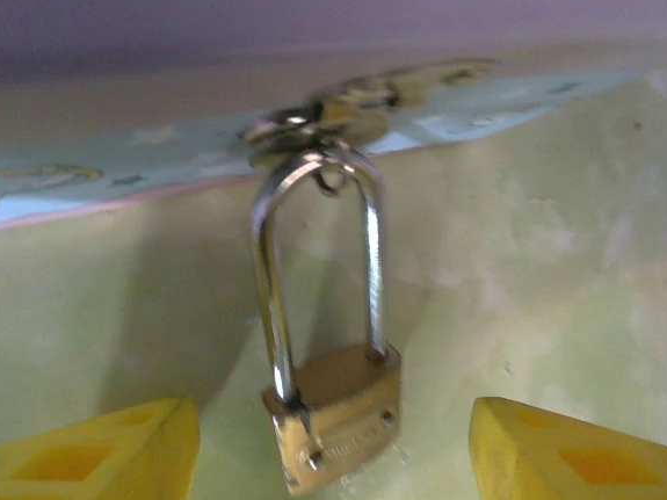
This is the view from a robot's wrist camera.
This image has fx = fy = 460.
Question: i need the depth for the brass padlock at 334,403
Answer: About 8.8 cm.

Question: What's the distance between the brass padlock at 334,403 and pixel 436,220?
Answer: About 6.3 cm.

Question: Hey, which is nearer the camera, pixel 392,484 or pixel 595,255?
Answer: Pixel 392,484.

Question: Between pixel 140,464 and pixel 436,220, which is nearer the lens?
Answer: Pixel 140,464.

